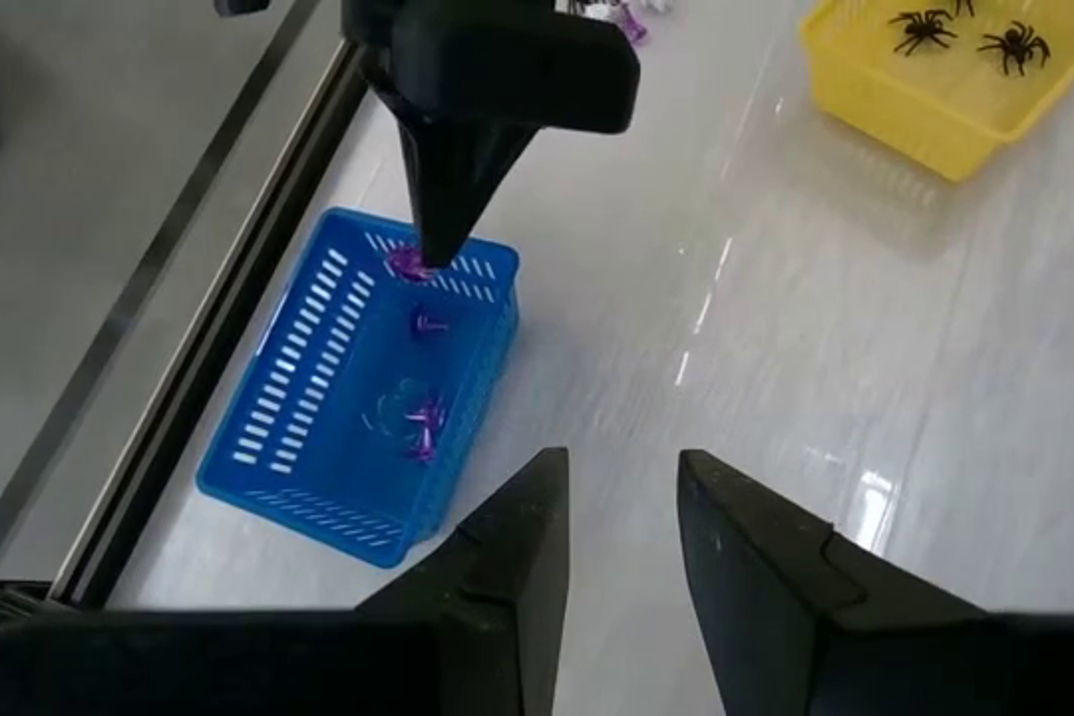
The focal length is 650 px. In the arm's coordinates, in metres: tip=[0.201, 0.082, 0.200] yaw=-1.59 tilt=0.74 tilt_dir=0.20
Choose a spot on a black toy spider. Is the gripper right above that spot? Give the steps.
Black toy spider: pixel (1019, 42)
Going straight down, the gripper lands at: (679, 560)
Offset right in the picture ≈ 0.196 m
Offset up in the picture ≈ 0.257 m
Picture right, in the arm's axes = (cos(yaw), sin(yaw)) = (cos(-1.59), sin(-1.59)) = (-0.019, -1.000)
Picture up, in the arm's axes = (-sin(yaw), cos(yaw)) = (1.000, -0.019)
Move = offset right × picture right + offset up × picture up = 0.196 × (-0.019, -1.000) + 0.257 × (1.000, -0.019) = (0.253, -0.201) m
Goal = tip + move = (0.201, 0.082) + (0.253, -0.201) = (0.454, -0.119) m
Distance to move = √(0.253² + (-0.201)²) = 0.323 m
Lined up (within 0.02 m)? 0.323 ≥ 0.02, so no
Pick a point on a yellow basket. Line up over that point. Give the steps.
Yellow basket: pixel (933, 102)
Going straight down, the gripper lands at: (679, 560)
Offset right in the picture ≈ 0.126 m
Offset up in the picture ≈ 0.185 m
Picture right, in the arm's axes = (cos(yaw), sin(yaw)) = (cos(-1.59), sin(-1.59)) = (-0.019, -1.000)
Picture up, in the arm's axes = (-sin(yaw), cos(yaw)) = (1.000, -0.019)
Move = offset right × picture right + offset up × picture up = 0.126 × (-0.019, -1.000) + 0.185 × (1.000, -0.019) = (0.183, -0.130) m
Goal = tip + move = (0.201, 0.082) + (0.183, -0.130) = (0.384, -0.048) m
Distance to move = √(0.183² + (-0.130)²) = 0.224 m
Lined up before the move (within 0.02 m)? 0.224 ≥ 0.02, so no
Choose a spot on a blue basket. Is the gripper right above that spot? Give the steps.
Blue basket: pixel (311, 464)
Going straight down, the gripper lands at: (679, 560)
Offset right in the picture ≈ -0.190 m
Offset up in the picture ≈ 0.051 m
Picture right, in the arm's axes = (cos(yaw), sin(yaw)) = (cos(-1.59), sin(-1.59)) = (-0.019, -1.000)
Picture up, in the arm's axes = (-sin(yaw), cos(yaw)) = (1.000, -0.019)
Move = offset right × picture right + offset up × picture up = -0.190 × (-0.019, -1.000) + 0.051 × (1.000, -0.019) = (0.055, 0.189) m
Goal = tip + move = (0.201, 0.082) + (0.055, 0.189) = (0.256, 0.271) m
Distance to move = √(0.055² + 0.189²) = 0.197 m
Lined up (within 0.02 m)? 0.197 ≥ 0.02, so no
